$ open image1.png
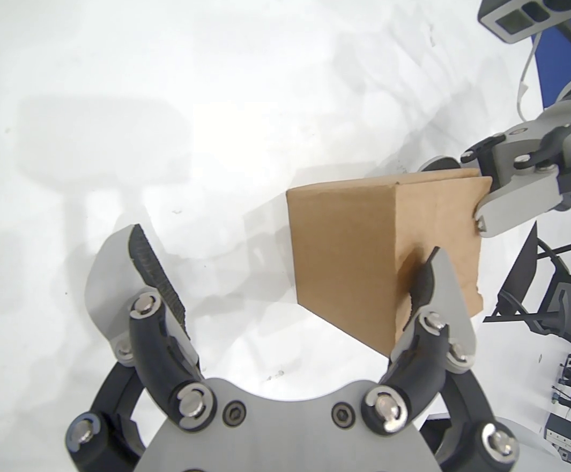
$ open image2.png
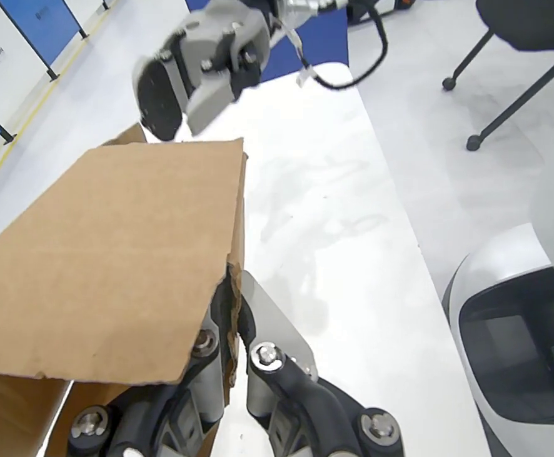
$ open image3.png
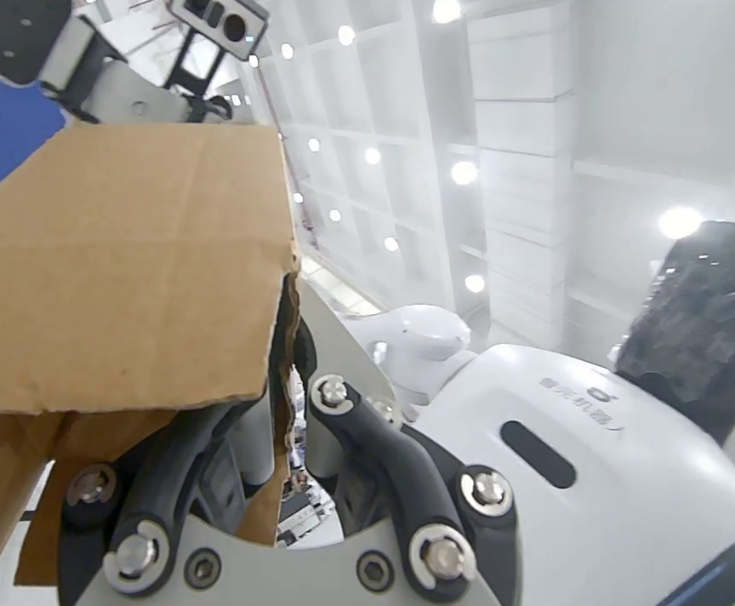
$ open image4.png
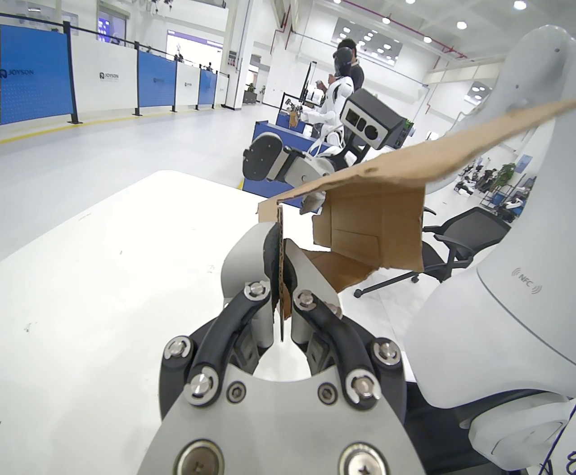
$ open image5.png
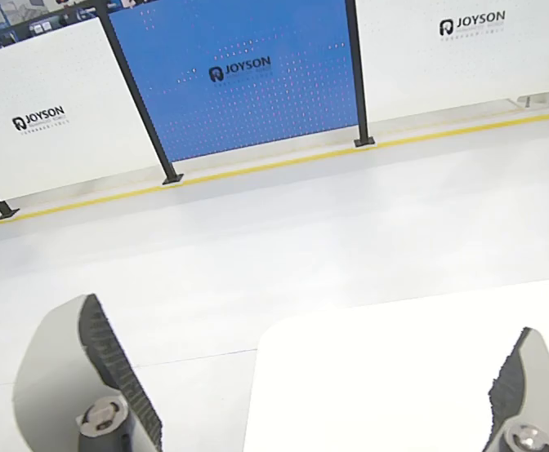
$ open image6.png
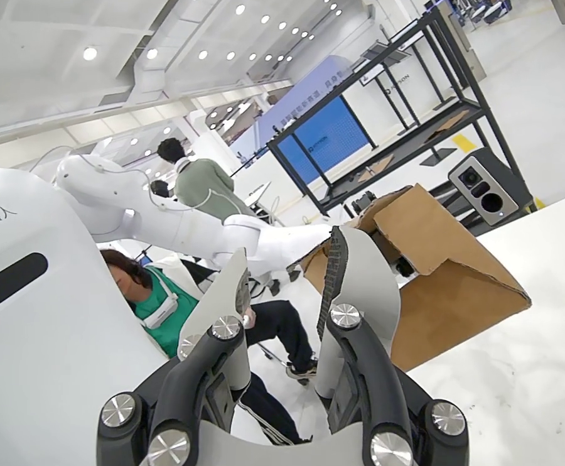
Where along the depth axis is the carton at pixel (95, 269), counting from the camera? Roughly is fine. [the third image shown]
Approximately 8 cm.
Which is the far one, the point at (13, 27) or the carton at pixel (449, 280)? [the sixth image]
The point at (13, 27).
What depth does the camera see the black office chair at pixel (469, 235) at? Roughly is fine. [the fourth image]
Approximately 133 cm.
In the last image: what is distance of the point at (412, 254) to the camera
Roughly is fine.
Approximately 14 cm.
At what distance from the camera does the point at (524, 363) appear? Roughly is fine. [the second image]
Approximately 64 cm.
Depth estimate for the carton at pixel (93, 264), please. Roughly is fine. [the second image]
Approximately 7 cm.
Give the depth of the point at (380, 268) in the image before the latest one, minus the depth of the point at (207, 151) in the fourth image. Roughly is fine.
-162 cm.
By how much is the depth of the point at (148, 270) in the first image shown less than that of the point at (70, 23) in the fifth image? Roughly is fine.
270 cm.
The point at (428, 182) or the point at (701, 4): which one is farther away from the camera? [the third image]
The point at (428, 182).
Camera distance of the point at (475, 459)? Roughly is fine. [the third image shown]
Approximately 40 cm.
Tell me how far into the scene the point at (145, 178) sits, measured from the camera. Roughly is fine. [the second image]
Approximately 11 cm.
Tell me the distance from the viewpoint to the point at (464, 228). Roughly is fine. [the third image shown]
Approximately 559 cm.
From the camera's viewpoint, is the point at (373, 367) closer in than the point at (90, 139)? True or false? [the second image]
True.
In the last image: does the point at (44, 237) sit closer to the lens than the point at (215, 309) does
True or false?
False.
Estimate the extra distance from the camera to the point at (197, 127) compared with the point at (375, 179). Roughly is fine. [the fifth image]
Approximately 63 cm.
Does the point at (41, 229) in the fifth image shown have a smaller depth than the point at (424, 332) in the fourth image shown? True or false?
False.
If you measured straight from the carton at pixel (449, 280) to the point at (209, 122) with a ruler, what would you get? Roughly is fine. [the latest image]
Approximately 604 cm.
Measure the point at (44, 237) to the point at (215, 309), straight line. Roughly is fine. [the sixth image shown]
Approximately 33 cm.
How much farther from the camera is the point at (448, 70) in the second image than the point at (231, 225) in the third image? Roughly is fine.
166 cm.
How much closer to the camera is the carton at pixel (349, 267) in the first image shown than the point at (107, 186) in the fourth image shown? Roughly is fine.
169 cm.
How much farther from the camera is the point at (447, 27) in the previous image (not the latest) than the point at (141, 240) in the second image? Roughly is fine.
253 cm.
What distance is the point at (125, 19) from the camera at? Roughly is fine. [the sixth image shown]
Approximately 358 cm.
